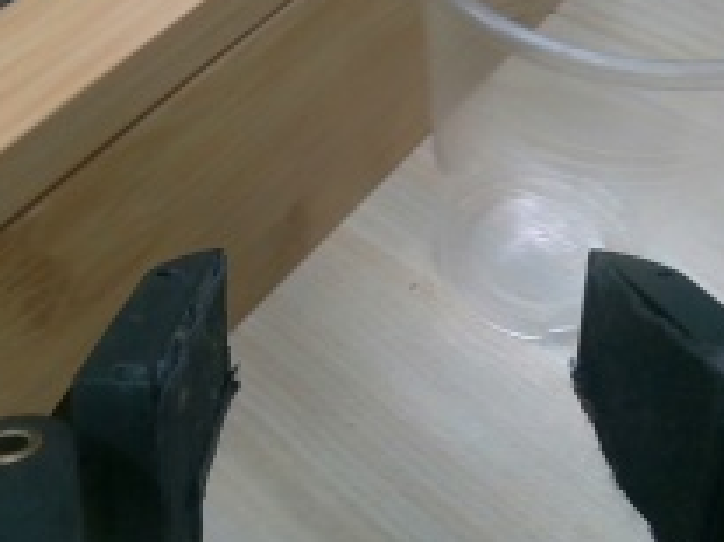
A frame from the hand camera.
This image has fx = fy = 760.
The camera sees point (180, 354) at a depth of 3.0 in.
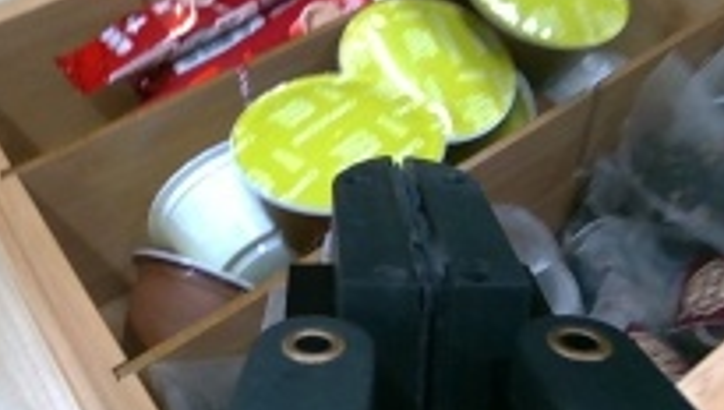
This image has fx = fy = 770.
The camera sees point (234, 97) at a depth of 8.6 in.
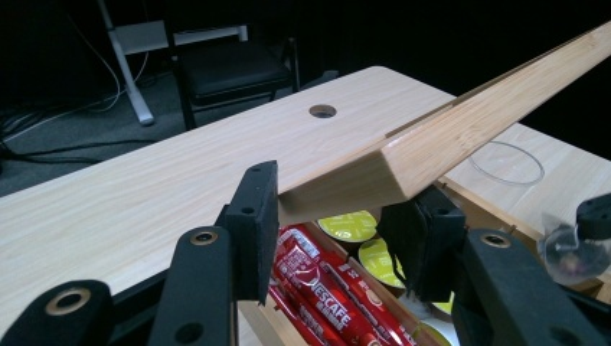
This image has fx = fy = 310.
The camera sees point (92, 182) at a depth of 16.4 in.
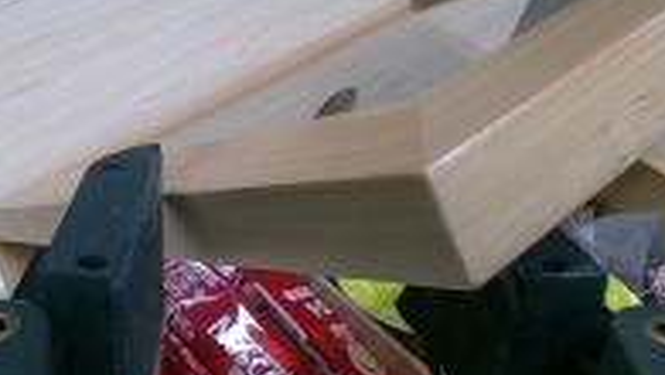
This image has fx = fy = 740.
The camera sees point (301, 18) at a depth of 19.6 in.
